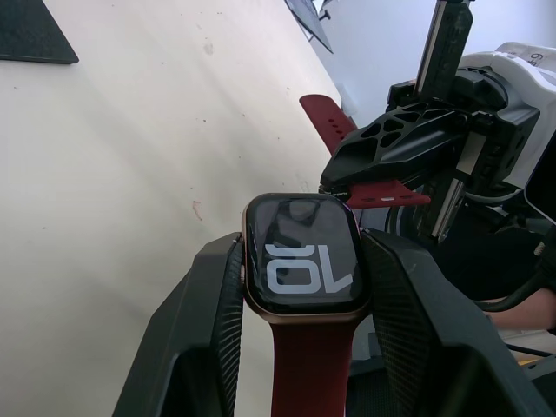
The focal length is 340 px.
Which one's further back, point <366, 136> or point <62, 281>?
point <366, 136>
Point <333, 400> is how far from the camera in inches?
3.5
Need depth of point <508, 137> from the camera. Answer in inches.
5.1
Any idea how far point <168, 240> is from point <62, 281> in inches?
1.7
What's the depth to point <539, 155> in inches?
5.6
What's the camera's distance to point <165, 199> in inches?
5.9
